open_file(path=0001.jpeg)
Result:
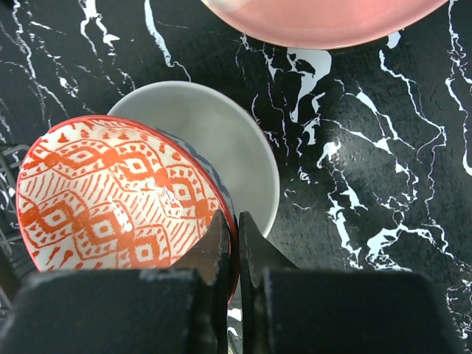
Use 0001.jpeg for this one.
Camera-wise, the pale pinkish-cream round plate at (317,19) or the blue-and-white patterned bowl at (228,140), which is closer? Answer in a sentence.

From the camera's viewpoint, the closer of the pale pinkish-cream round plate at (317,19) and the blue-and-white patterned bowl at (228,140) is the pale pinkish-cream round plate.

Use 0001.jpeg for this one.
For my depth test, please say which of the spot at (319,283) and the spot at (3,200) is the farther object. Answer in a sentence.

Checking the spot at (319,283) against the spot at (3,200), the farther from the camera turns out to be the spot at (3,200).

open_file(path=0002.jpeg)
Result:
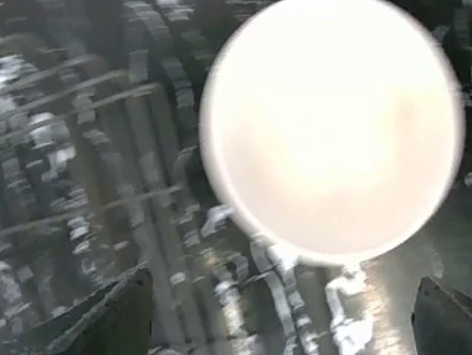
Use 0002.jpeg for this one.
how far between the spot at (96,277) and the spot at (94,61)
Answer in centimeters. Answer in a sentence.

Between the spot at (96,277) and the spot at (94,61), the distance is 14.9 cm.

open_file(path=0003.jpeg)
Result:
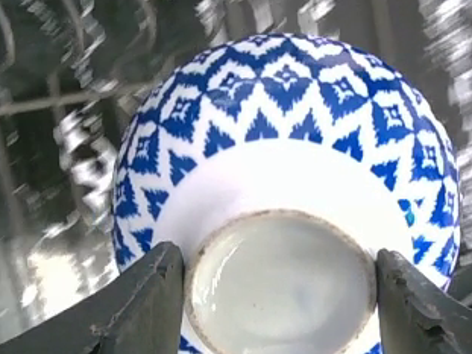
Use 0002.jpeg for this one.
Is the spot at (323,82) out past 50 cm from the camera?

no

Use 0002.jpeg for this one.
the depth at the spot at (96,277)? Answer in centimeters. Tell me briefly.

The scene depth at the spot at (96,277) is 41.6 cm.

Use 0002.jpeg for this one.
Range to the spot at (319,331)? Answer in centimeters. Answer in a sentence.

From where the picture was taken, the spot at (319,331) is about 33.3 cm away.

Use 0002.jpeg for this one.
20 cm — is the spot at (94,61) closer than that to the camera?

no

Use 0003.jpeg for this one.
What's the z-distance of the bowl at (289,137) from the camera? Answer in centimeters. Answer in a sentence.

By my estimate, the bowl at (289,137) is 14.6 cm from the camera.

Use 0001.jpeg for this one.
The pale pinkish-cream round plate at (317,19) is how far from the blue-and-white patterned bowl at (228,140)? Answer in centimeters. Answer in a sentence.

The estimated distance from the pale pinkish-cream round plate at (317,19) to the blue-and-white patterned bowl at (228,140) is 9.7 cm.

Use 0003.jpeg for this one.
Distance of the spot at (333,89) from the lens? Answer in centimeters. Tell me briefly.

The depth of the spot at (333,89) is 15.2 cm.

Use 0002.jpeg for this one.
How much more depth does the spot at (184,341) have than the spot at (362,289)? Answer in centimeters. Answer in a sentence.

With the spot at (362,289) set to zero depth, the spot at (184,341) sits at 6.8 cm.

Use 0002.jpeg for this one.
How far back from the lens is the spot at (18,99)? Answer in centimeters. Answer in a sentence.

Measured from the camera, the spot at (18,99) is 42.8 cm away.

